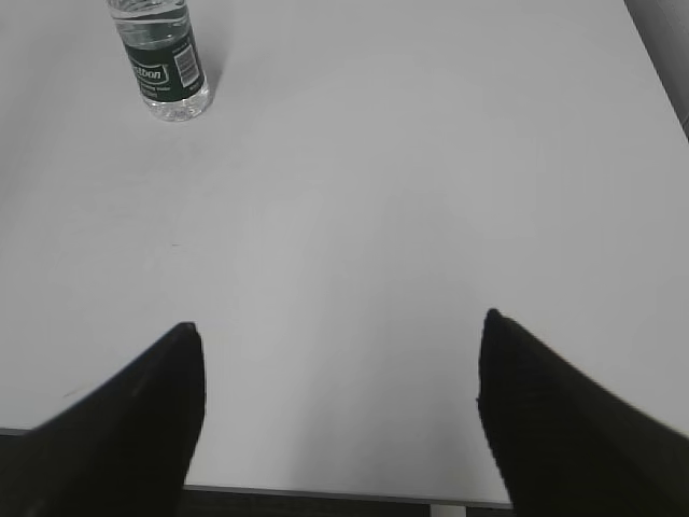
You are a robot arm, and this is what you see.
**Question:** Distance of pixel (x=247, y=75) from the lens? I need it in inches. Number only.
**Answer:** 20.3

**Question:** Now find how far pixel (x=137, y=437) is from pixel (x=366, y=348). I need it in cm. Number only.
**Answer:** 27.3

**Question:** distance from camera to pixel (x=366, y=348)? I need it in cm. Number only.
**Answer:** 35.1

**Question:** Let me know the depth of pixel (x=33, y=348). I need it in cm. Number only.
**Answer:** 35.4

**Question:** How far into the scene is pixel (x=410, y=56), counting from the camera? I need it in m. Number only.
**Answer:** 0.532

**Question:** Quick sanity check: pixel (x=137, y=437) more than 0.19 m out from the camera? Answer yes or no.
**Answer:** no

